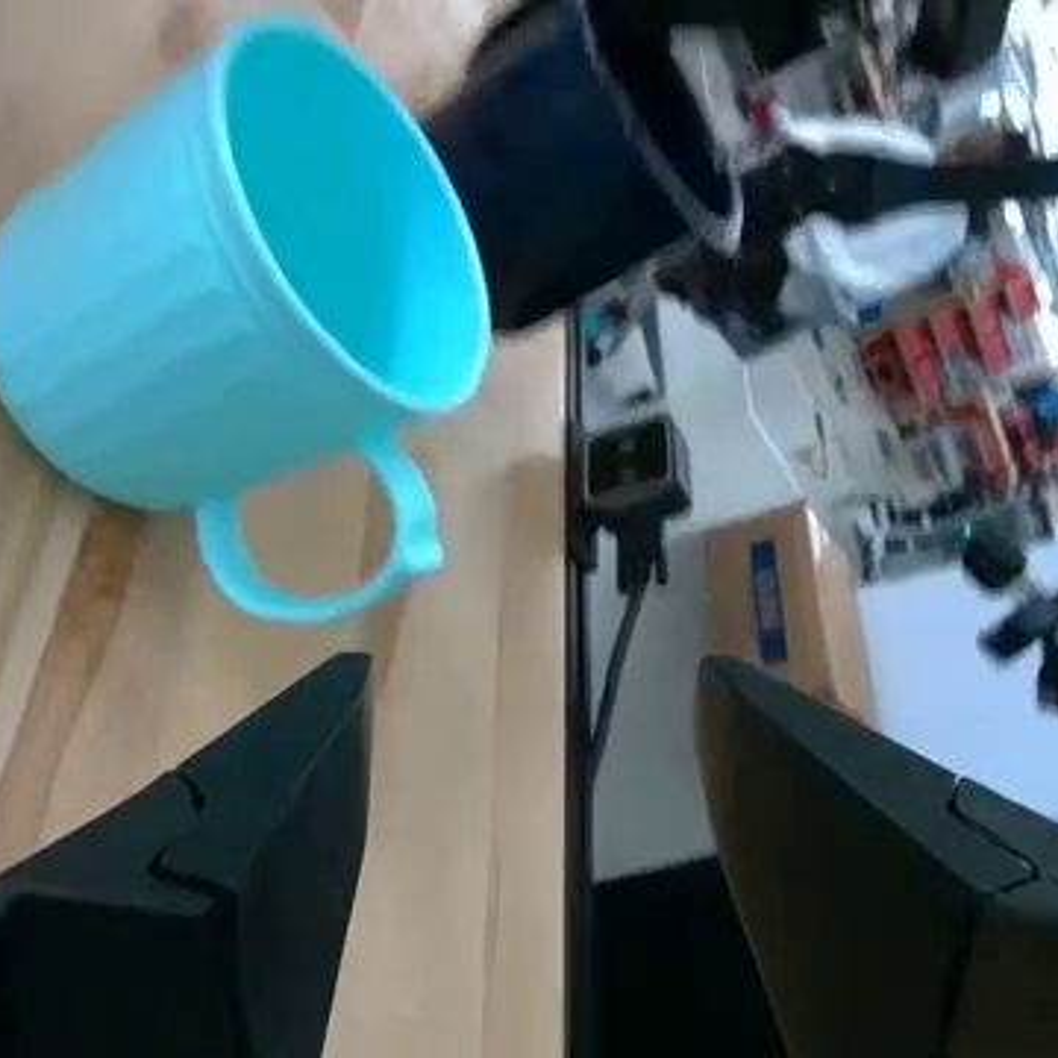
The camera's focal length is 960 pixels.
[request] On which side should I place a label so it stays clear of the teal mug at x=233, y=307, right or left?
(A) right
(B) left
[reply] (A)
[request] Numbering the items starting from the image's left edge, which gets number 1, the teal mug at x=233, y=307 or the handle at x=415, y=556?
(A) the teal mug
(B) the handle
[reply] (A)
